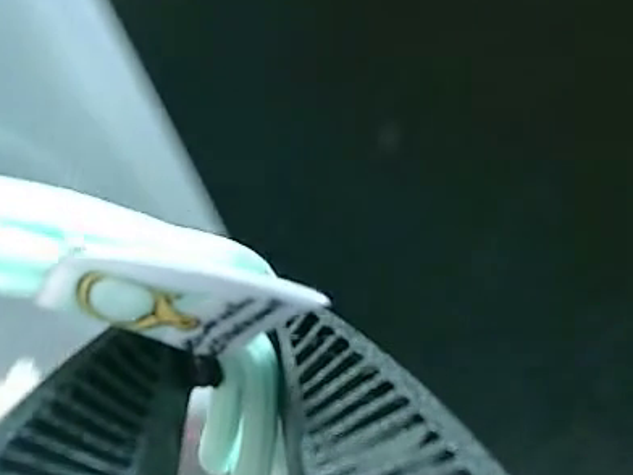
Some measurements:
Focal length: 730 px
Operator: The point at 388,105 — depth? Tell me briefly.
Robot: 0.358 meters, roughly.
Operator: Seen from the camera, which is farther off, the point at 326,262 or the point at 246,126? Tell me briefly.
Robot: The point at 246,126.
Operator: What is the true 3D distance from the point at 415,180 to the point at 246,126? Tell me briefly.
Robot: They're about 0.105 meters apart.
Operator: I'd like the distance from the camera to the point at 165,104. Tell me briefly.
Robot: Close to 0.417 meters.
